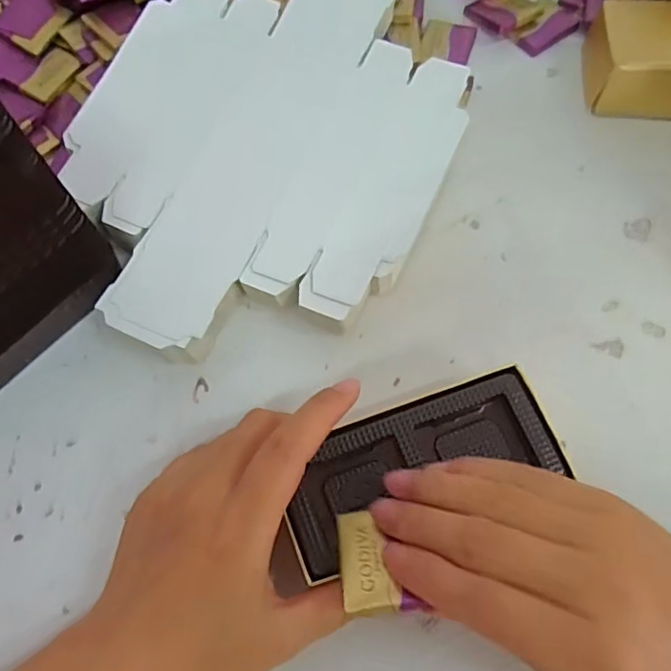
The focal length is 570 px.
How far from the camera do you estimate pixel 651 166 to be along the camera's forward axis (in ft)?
1.074

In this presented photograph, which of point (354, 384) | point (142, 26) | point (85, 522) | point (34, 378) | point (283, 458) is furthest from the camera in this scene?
point (142, 26)

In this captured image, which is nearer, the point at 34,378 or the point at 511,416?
the point at 511,416

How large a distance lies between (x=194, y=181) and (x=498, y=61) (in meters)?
0.206

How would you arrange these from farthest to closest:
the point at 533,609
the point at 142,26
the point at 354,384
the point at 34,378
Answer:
the point at 142,26 > the point at 34,378 > the point at 354,384 > the point at 533,609

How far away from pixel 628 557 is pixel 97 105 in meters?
0.322

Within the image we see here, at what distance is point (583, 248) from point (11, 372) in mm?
300

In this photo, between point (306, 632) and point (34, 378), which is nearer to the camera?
point (306, 632)

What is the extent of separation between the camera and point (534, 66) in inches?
14.16

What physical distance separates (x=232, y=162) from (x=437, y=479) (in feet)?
0.644

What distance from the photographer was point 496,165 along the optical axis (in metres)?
0.330

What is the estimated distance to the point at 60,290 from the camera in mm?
267

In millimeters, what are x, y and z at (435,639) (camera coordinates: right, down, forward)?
(41, 126, 234)

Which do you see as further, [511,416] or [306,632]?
[511,416]

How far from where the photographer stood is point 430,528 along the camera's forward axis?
0.196 m

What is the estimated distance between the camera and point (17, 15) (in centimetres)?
34.8

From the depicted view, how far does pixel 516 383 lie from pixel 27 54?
34.7cm

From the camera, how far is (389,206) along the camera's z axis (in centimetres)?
28.9

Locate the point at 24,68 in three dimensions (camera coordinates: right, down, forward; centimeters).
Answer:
(-19.3, -16.5, 35.3)

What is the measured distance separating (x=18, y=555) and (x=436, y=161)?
274 millimetres

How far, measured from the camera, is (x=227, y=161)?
305mm

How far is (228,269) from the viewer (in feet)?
0.919

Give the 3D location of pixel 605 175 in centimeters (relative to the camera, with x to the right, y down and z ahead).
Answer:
(15.0, -8.9, 32.4)
